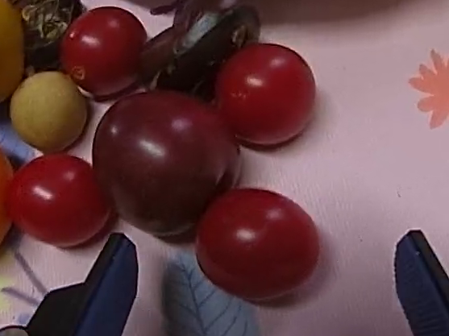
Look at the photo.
Is the red tomato at 255,242 broader than 70 millimetres?
(1) Yes (2) No
2
left or right: which way does the red tomato at 255,242 go to reach the big dark tomato at 165,154?
(1) right (2) left
2
Compared to the red tomato at 255,242, which way vertically is the big dark tomato at 165,154 in the image, down or up?
(1) down (2) up
2
The big dark tomato at 165,154 narrower than 70 millimetres?
(1) Yes (2) No
1
